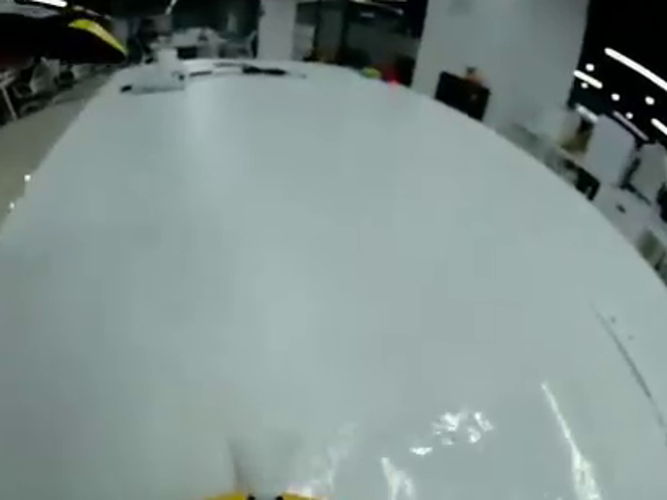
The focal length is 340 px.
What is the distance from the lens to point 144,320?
0.564 feet

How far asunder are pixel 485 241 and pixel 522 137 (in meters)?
2.635

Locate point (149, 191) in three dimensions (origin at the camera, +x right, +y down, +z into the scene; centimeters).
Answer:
(-16.6, -6.2, 28.8)

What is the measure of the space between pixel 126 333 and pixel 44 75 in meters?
5.236

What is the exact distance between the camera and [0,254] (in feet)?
0.610

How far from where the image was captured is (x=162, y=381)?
0.145 metres

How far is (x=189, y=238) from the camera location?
0.240 meters

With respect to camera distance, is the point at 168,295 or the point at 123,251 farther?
the point at 123,251

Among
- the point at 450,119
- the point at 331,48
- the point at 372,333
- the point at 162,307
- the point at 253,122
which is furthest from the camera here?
the point at 331,48

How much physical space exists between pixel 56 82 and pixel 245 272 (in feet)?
17.262

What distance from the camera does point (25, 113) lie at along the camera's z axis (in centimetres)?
301.2

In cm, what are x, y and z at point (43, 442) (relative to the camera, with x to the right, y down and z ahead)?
(-13.2, 8.4, 9.8)

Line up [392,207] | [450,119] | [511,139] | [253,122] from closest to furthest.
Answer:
[392,207], [253,122], [450,119], [511,139]

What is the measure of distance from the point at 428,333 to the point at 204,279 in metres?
0.148

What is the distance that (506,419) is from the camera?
0.175m

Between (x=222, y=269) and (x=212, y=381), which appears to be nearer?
(x=212, y=381)

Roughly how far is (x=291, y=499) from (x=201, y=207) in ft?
0.800

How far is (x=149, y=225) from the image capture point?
0.801ft

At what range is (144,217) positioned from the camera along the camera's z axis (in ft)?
0.829

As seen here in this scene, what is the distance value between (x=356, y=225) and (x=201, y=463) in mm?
226

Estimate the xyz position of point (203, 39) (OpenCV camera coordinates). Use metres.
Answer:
(-1.628, -3.194, 4.131)

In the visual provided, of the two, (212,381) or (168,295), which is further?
(168,295)

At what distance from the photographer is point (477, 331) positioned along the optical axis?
229 mm
